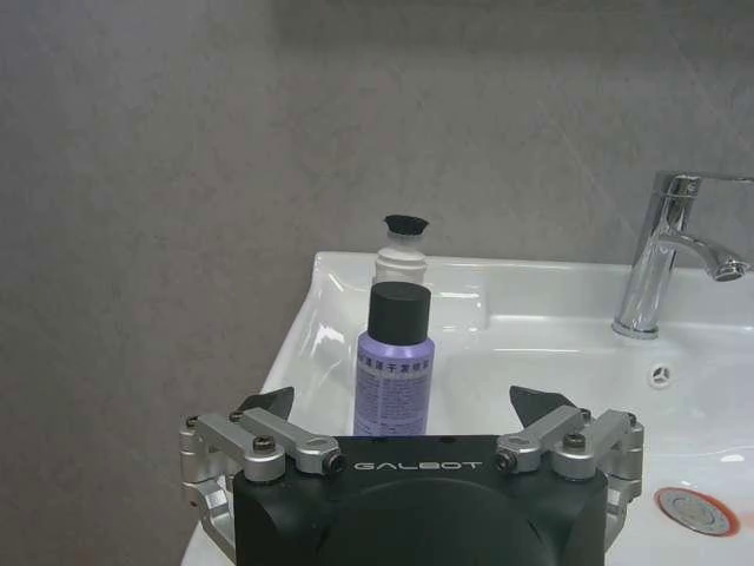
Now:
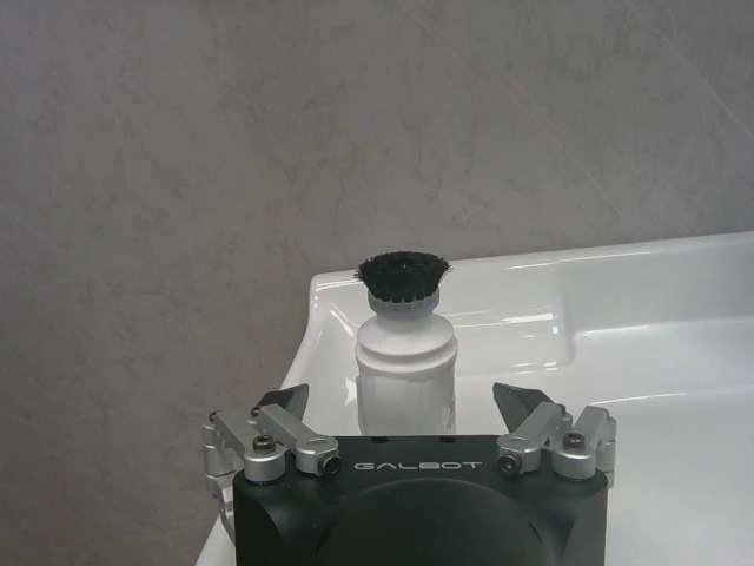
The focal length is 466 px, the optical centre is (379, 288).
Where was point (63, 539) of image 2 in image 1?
[53, 453]
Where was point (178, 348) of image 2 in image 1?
[198, 295]
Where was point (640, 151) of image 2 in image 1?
[544, 200]
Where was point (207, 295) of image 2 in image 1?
[232, 256]
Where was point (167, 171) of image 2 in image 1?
[223, 161]
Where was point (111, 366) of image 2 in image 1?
[139, 303]
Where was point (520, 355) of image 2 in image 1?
[453, 323]
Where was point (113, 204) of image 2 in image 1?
[175, 178]
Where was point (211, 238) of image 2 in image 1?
[245, 214]
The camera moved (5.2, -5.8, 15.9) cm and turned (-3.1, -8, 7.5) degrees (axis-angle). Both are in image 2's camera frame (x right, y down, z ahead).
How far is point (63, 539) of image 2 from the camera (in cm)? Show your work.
In image 1: (53, 453)
Lens distortion: small
Corrected for the turn = (53, 453) rotated by (3.1, 8, -7.5) degrees = (166, 447)
Parallax in x = 166 - 63 = 103 px
Pixels from centre = 166 - 379 = -213 px
Depth = (focal length × move right - pixels from centre × move ahead) / parallax = (466 × 5.2 - (-213) × 15.9) / 103 = (2423.2 - (-3386.7)) / 103 = 5809.9 / 103 = 56.4 cm
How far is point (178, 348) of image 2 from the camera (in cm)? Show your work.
In image 1: (198, 295)
Lens distortion: small
Corrected for the turn = (198, 295) rotated by (3.1, 8, -7.5) degrees = (270, 288)
Parallax in x = 270 - 178 = 92 px
Pixels from centre = 270 - 379 = -109 px
Depth = (focal length × move right - pixels from centre × move ahead) / parallax = (466 × 5.2 - (-109) × 15.9) / 92 = (2423.2 - (-1733.1)) / 92 = 4156.3 / 92 = 45.2 cm
